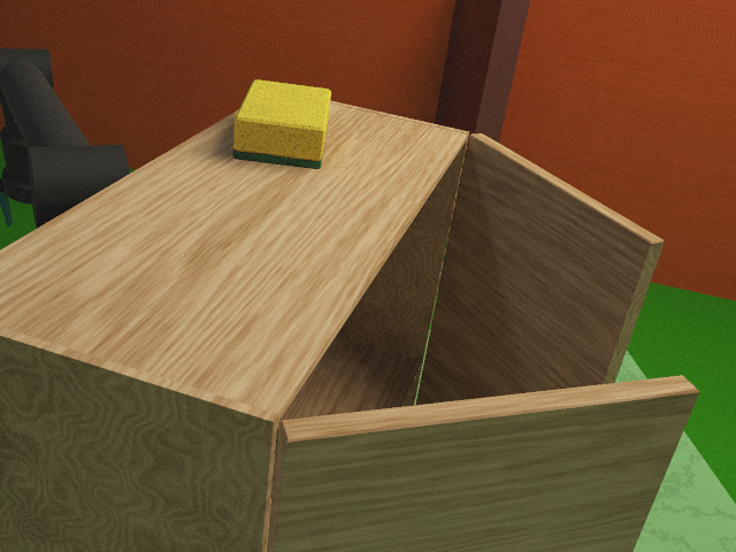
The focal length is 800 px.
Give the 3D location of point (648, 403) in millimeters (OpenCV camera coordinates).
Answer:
(139, 63, 396)

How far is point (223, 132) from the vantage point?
0.635 m

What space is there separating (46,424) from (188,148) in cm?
26.9

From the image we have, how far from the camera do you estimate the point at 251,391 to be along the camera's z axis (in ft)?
1.172

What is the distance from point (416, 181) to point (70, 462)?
1.052 ft

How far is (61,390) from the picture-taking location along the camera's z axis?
14.65 inches

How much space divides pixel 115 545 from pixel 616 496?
26.6 centimetres

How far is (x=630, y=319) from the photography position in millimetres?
591

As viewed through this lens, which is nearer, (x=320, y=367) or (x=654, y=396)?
(x=654, y=396)

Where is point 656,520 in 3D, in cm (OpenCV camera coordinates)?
(37.4, 31.7, 103.3)

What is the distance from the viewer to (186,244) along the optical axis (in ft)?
1.534

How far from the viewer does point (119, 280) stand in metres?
0.424

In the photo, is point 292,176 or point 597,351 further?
point 597,351

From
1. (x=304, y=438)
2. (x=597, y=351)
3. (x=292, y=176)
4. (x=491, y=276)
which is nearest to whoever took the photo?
(x=304, y=438)

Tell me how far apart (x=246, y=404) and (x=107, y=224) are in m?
0.185

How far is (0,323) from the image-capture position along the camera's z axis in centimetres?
37.7

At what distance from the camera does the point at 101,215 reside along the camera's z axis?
48.5 centimetres

